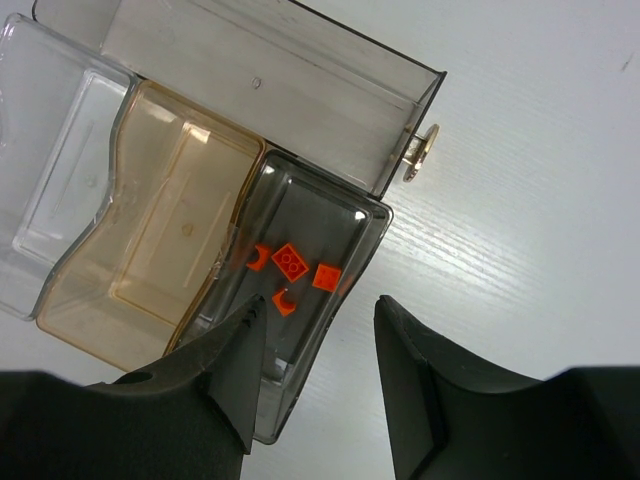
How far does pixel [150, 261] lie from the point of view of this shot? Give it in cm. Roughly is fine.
Around 29 centimetres
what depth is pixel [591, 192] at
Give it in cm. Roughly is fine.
Around 28 centimetres
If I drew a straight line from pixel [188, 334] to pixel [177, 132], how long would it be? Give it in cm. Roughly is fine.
Around 14 centimetres
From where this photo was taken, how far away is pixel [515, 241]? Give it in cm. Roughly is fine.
Around 28 centimetres
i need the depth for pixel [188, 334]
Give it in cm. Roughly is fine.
Around 24 centimetres
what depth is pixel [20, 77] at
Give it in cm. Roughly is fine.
Around 28 centimetres
